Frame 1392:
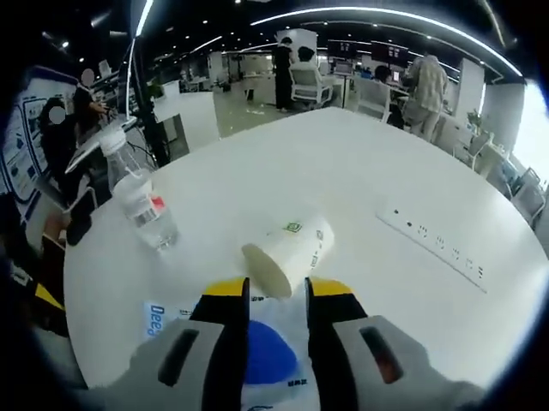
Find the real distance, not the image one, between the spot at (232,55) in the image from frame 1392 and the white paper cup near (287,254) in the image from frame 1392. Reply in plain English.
Straight line: 5.769 m.
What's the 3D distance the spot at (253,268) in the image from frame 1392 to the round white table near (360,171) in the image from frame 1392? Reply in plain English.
Somewhere around 0.297 m.
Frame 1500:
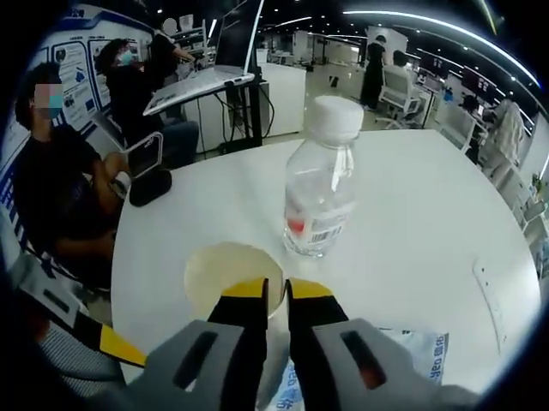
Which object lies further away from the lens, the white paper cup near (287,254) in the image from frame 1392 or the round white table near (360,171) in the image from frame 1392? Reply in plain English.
The round white table is farther.
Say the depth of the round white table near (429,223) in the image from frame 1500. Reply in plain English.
Somewhere near 0.235 m.
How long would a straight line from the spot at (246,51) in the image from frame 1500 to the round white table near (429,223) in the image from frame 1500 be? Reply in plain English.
I'd say 0.497 m.
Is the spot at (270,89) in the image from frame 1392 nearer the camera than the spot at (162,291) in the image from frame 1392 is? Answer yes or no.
No
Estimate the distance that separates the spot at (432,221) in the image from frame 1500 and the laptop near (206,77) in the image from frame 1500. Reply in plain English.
Somewhere around 0.621 m.
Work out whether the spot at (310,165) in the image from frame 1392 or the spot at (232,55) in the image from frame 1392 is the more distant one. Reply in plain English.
The spot at (232,55) in the image from frame 1392 lies farther out.
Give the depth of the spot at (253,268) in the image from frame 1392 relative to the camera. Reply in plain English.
I'd estimate 0.176 m.
